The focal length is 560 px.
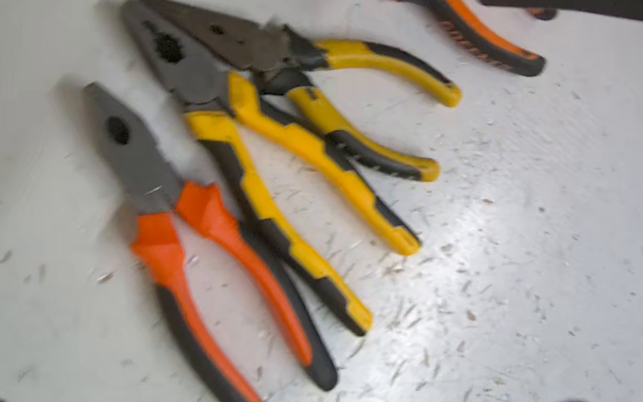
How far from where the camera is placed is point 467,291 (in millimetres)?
296

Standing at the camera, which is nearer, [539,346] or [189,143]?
[189,143]

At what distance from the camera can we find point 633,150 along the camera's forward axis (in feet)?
1.100

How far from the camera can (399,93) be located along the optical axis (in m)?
0.284

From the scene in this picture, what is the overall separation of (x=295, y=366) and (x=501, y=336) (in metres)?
0.110

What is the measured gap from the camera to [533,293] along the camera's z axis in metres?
0.309

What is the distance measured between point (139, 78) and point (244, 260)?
89 mm

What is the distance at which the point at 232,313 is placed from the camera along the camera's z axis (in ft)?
0.836

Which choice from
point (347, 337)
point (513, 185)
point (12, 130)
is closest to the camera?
point (12, 130)

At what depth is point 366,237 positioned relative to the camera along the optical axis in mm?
277

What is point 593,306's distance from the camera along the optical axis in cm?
32.2

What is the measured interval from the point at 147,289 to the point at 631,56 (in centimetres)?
30.0

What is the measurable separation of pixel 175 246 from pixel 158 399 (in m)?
0.064

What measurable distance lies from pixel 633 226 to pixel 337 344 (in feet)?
0.612

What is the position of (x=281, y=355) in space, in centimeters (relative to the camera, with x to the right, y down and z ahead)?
(-1.9, 6.3, 26.2)

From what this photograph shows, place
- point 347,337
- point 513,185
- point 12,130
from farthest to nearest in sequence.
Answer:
point 513,185 → point 347,337 → point 12,130

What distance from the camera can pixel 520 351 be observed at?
30.6cm

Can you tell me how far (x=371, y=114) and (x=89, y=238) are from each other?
0.468ft

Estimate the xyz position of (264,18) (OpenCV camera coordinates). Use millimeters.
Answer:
(-28, -84, 260)

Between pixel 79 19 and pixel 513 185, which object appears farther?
pixel 513 185

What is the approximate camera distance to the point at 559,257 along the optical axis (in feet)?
1.036

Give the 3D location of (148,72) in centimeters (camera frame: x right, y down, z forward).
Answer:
(-7.9, -5.5, 24.1)

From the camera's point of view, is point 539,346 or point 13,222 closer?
point 13,222
